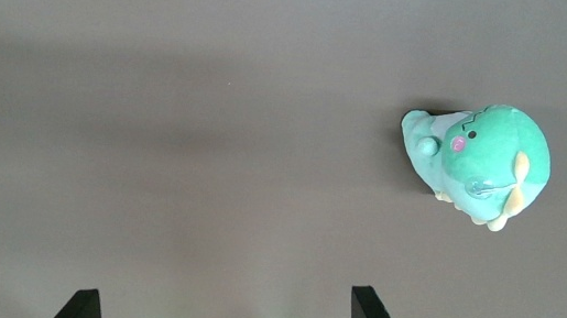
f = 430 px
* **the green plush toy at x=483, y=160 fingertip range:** 35.9 cm.
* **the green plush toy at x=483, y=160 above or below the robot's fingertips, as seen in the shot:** Above.
